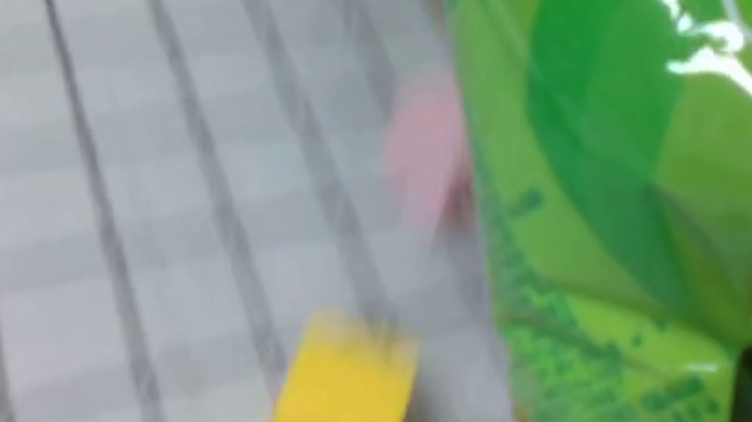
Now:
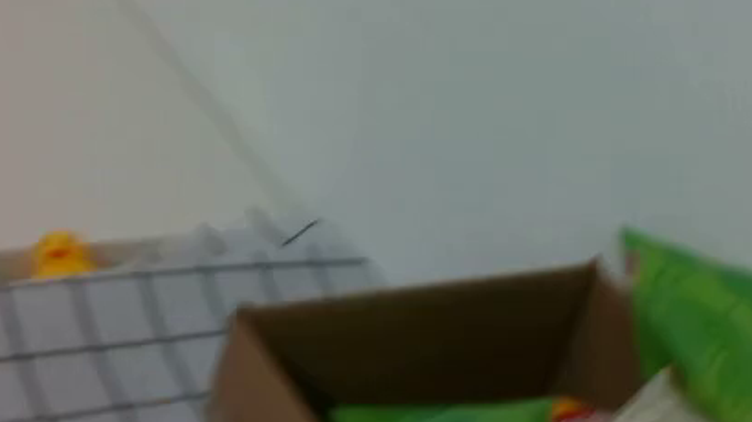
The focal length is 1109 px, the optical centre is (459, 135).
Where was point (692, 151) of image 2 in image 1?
out of view
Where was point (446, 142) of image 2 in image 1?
out of view
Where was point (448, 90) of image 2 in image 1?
out of view
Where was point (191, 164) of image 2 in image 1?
out of view
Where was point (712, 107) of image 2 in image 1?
out of view
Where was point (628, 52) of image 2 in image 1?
out of view
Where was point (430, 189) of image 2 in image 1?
out of view
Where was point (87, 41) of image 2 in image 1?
out of view
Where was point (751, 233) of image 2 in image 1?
out of view
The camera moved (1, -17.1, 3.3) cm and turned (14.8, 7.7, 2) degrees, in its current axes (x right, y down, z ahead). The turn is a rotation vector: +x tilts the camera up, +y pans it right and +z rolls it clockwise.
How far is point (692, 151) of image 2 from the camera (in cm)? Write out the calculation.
In image 1: out of view, so can't triangulate
Estimated depth ≈ 50.9 cm
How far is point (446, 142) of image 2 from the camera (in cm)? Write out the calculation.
In image 1: out of view, so can't triangulate
Estimated depth ≈ 65.6 cm
